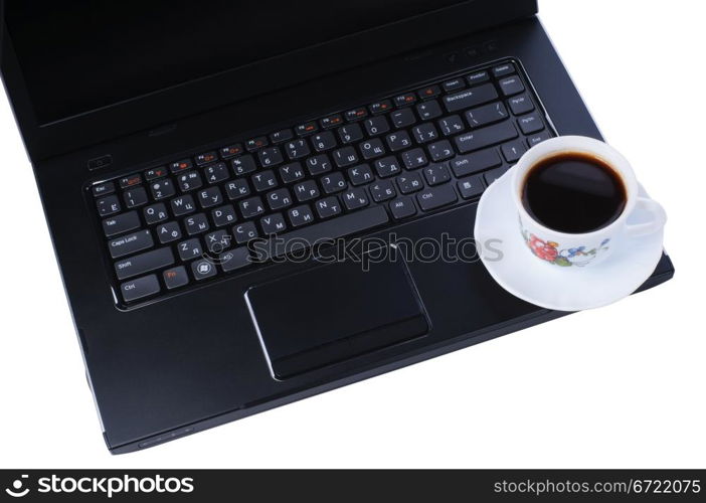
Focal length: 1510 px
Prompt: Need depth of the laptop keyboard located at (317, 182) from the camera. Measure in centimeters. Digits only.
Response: 99.9

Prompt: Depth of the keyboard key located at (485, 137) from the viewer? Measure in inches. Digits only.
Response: 39.6

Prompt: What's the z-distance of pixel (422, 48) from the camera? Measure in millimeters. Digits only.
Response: 1034

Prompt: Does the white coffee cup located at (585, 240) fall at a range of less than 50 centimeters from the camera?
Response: no

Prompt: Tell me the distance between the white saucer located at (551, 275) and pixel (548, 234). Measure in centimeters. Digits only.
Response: 5.2

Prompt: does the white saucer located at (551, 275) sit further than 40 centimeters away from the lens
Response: yes

